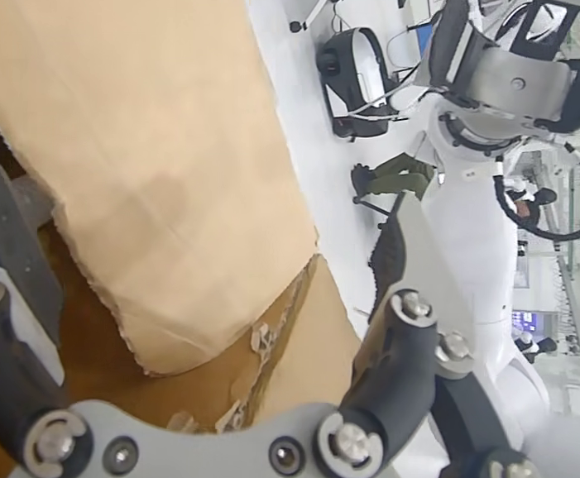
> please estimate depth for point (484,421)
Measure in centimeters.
around 8.7 centimeters
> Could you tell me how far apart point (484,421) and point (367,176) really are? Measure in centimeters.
around 320.7 centimeters
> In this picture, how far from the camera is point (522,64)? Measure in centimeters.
around 27.0 centimeters
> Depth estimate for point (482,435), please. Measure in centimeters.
around 8.5 centimeters
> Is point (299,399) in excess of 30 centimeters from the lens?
nope
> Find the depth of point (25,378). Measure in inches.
around 2.4 inches
